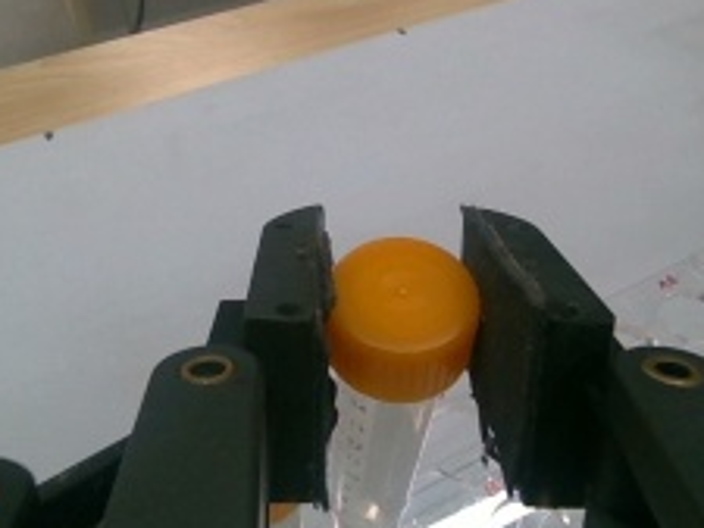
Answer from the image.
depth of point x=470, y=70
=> approximately 14.3 inches
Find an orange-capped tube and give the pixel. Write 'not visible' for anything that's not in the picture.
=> x=398, y=335
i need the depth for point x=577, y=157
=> approximately 12.5 inches
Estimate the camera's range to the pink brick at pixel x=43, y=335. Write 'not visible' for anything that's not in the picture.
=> not visible
